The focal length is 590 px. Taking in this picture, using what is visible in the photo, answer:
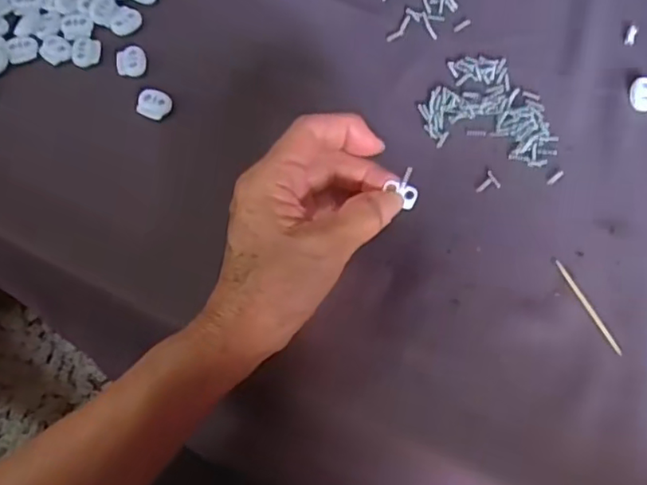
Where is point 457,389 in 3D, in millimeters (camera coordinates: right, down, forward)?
(72, 80, 316)

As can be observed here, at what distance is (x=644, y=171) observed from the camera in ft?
1.23

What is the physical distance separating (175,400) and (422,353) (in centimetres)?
13.6

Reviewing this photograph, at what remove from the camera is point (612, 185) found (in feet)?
1.22

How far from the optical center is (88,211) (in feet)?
1.40

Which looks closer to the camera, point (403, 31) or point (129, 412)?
point (129, 412)

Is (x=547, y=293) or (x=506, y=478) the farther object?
(x=547, y=293)

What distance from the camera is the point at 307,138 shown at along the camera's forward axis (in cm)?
30.2

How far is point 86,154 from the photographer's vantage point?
427mm

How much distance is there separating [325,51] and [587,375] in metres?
0.27

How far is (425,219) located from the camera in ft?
1.18

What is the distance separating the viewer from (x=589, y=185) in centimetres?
37.2

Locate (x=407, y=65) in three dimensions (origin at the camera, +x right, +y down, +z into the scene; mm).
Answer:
(56, -117, 412)

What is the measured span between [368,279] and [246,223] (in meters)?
0.09

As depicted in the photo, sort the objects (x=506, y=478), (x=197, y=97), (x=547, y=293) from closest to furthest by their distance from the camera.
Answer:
1. (x=506, y=478)
2. (x=547, y=293)
3. (x=197, y=97)

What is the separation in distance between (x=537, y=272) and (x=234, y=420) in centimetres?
20.1

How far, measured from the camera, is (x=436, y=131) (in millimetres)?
387

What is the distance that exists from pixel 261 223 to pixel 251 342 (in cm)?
5.8

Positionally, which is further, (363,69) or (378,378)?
(363,69)

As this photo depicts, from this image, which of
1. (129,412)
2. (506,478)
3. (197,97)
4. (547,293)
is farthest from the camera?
(197,97)

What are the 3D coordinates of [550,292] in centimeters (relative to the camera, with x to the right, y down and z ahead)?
(12.9, 2.9, 34.2)

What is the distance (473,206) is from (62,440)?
0.860 feet

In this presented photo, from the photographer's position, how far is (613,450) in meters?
0.30
